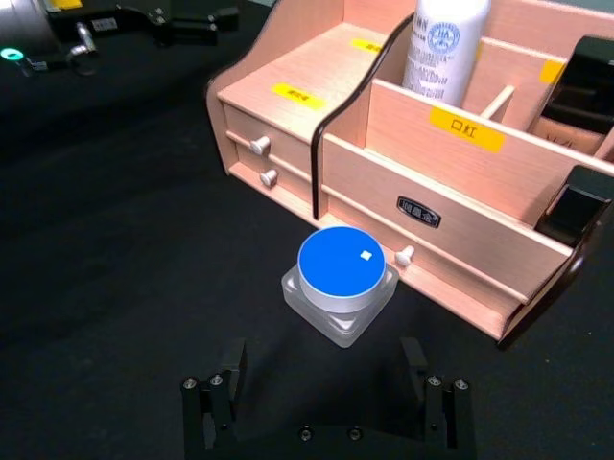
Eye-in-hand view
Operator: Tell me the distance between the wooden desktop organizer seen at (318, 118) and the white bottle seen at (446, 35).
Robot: about 3.9 in
